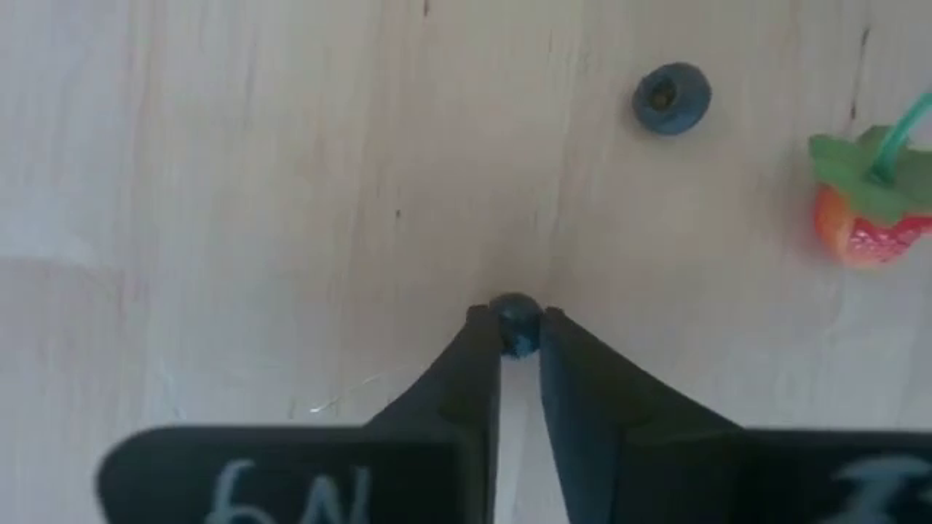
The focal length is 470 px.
What is the up/down distance the TCP must travel in the tool frame to align with the tiny dark blue berry in millimeters?
Answer: 7 millimetres up
How far is the strawberry laterally from where the fingertips are?
A) 68 millimetres to the left
B) 68 millimetres to the right
Answer: B
The strawberry - up or down from the tool axis in the wrist image?
A) down
B) up
Answer: B
